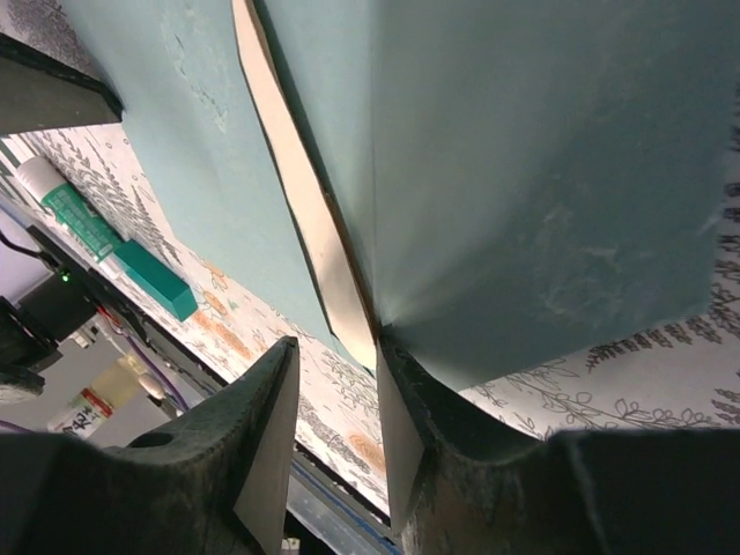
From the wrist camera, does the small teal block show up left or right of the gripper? left
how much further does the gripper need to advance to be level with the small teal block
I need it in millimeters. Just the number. 99
